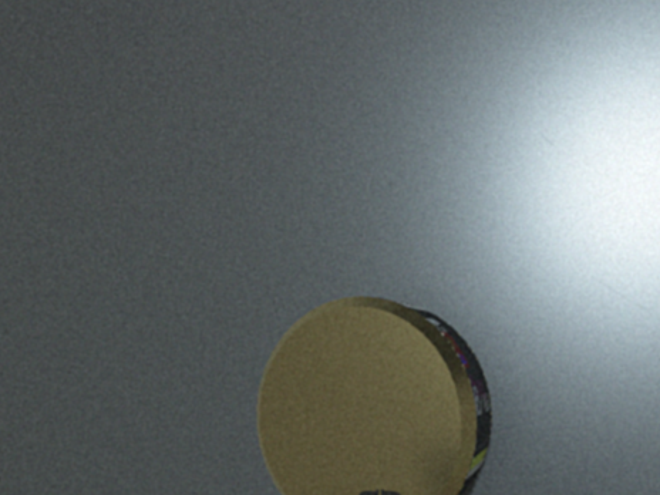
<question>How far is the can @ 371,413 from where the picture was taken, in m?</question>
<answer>about 0.185 metres</answer>
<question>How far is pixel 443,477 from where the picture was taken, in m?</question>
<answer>about 0.170 metres</answer>
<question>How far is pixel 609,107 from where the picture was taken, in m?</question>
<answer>about 0.198 metres</answer>
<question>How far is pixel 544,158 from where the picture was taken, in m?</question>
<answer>about 0.206 metres</answer>
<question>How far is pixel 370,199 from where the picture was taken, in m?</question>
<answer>about 0.238 metres</answer>
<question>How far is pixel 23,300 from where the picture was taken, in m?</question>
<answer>about 0.330 metres</answer>
